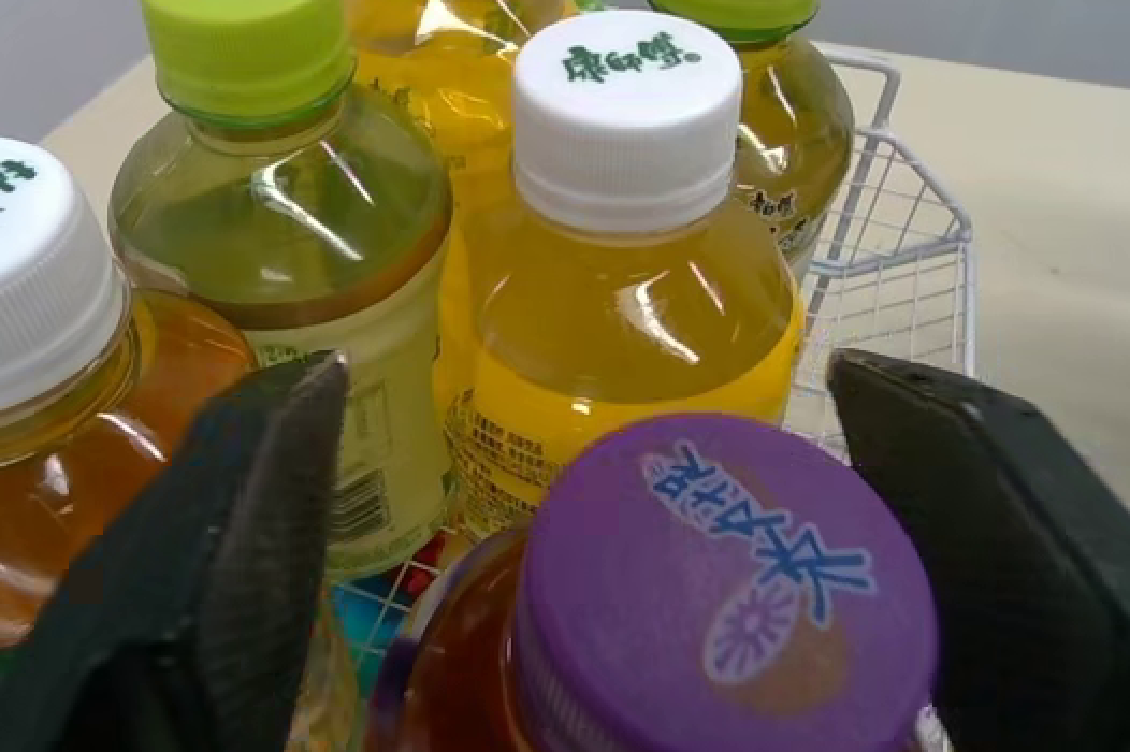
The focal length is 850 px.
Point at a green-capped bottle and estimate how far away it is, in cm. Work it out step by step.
Pixel: (284, 198)
Endpoints: (200, 299), (443, 167)
Apparent size = √((443 - 200)² + (299 - 167)²) = 277 px
Actual size ≈ 5.1 cm
Distance = focal length × actual size / apparent size = 850 × 5.1 / 277 = 15.6 cm
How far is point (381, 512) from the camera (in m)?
0.20
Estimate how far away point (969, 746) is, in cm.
7.6
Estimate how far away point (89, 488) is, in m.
0.10
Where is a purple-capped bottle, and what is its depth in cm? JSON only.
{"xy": [703, 632], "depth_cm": 6.0}
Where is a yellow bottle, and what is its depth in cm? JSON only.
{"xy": [632, 293], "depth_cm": 12.0}
